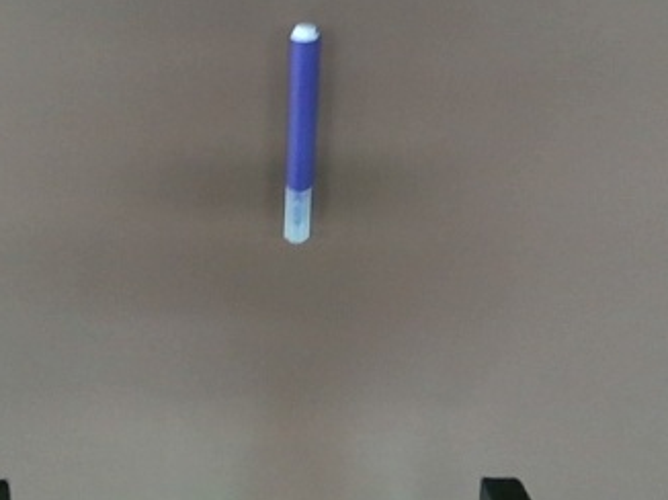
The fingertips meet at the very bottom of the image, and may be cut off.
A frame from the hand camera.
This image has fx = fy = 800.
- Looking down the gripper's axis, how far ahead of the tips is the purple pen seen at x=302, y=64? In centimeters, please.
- 27.8cm.
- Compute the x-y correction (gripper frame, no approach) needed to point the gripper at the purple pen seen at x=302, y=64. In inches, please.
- Right: 0.5in, then up: 4.3in.
